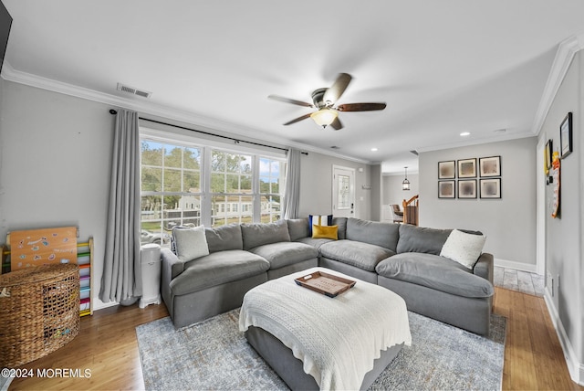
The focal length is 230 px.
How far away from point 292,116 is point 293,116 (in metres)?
0.01

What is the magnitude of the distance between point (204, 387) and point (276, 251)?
1.74 meters

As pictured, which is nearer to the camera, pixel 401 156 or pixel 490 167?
pixel 490 167

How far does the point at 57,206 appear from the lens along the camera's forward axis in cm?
244

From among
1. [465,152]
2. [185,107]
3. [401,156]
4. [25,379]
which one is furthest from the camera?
[401,156]

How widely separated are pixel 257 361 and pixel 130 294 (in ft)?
6.20

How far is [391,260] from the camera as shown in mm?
2807

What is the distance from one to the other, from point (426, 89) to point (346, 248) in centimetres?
224

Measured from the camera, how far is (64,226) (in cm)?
246

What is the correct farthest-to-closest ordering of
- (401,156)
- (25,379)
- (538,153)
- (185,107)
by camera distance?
(401,156), (538,153), (185,107), (25,379)

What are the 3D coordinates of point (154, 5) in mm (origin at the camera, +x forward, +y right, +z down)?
(1450, -868, -1203)

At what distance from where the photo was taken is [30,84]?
2.28 m

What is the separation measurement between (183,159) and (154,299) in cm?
191

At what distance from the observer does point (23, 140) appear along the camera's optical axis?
2252 millimetres

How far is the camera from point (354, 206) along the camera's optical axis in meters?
6.61

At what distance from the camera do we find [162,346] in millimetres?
1975

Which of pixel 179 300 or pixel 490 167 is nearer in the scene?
pixel 179 300

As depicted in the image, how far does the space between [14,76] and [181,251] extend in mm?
2295

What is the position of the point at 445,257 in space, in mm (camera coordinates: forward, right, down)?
(2750, 1843, 738)

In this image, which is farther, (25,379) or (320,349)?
(25,379)

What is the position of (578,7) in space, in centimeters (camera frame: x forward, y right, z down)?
(142, 178, -116)

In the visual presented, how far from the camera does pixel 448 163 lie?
4.97 m

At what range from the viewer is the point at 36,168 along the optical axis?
232 cm
